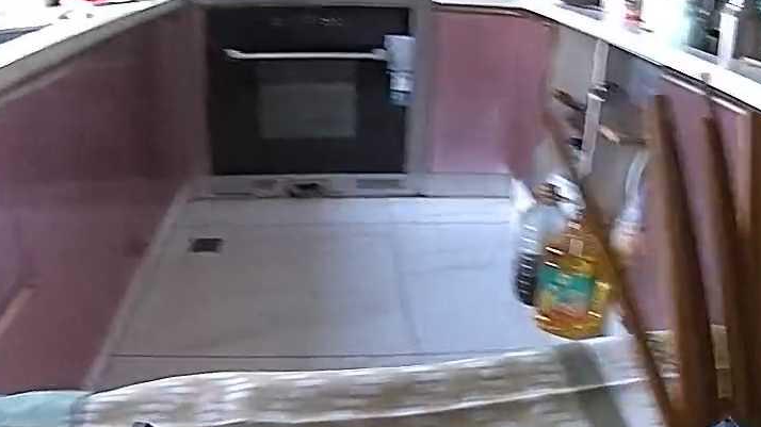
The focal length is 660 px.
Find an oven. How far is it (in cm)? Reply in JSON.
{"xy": [305, 95], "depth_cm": 227.9}
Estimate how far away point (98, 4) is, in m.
1.761
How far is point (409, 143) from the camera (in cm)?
241.5
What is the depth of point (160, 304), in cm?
171.9
